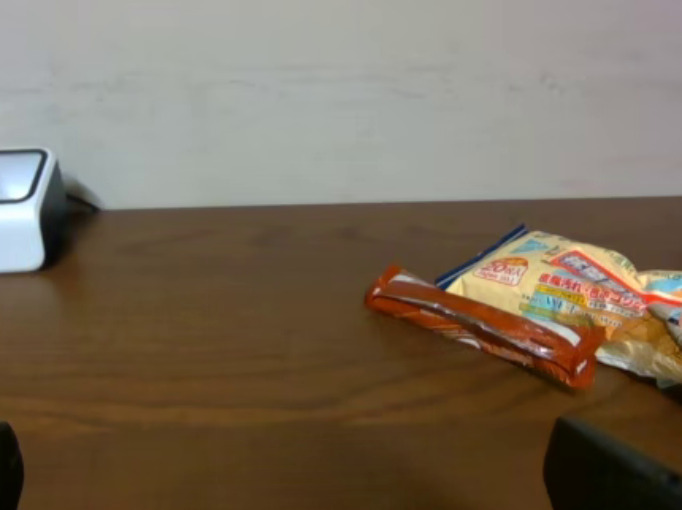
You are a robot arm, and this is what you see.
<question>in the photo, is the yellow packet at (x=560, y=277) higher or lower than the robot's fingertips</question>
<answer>Higher.</answer>
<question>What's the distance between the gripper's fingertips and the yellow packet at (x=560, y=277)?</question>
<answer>34.6 centimeters.</answer>
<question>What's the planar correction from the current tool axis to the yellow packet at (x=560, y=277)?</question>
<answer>20.4 centimeters right and 7.9 centimeters down.</answer>
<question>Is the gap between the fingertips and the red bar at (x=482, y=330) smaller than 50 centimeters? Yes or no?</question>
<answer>yes</answer>
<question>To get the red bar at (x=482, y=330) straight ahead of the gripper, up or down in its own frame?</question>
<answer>Down.</answer>
